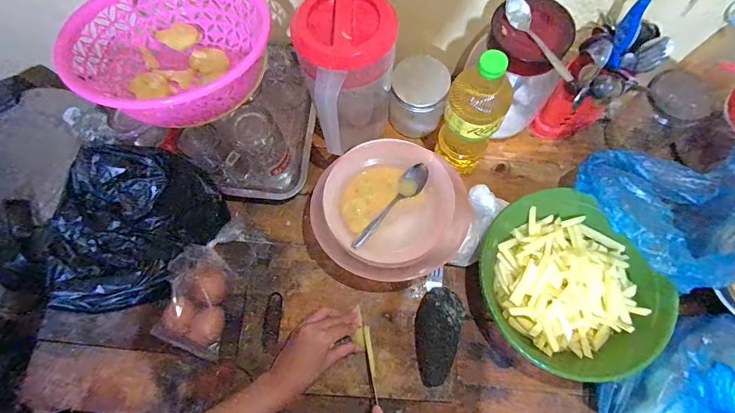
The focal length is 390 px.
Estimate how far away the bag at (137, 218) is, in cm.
58.5
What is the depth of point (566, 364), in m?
0.509
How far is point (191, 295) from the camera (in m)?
0.543
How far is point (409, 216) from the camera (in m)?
0.558
